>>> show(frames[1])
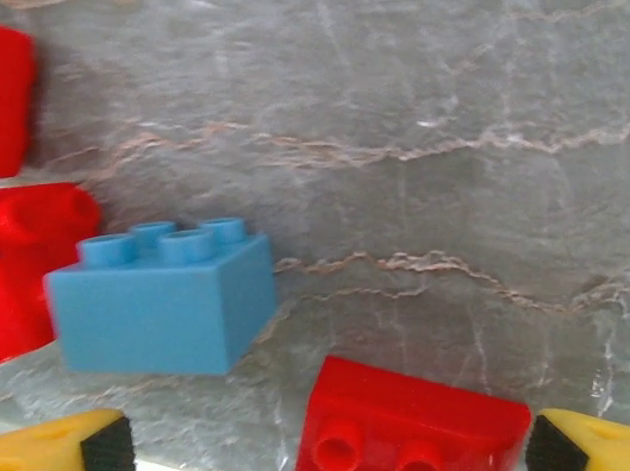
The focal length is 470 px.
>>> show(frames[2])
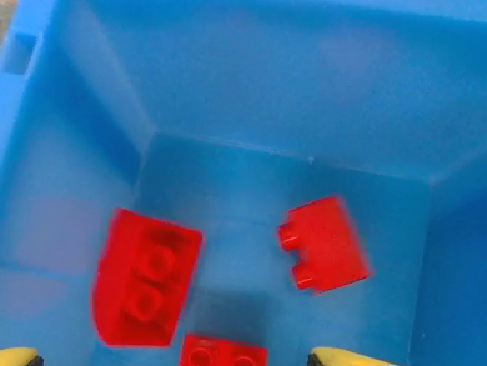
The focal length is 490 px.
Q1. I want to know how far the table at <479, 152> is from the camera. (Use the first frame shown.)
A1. 0.094 m

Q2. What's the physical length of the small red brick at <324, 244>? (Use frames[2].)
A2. 0.033 m

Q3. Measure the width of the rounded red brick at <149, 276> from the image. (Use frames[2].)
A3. 0.036 m

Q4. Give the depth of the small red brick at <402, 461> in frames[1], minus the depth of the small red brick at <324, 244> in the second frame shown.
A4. -0.091 m

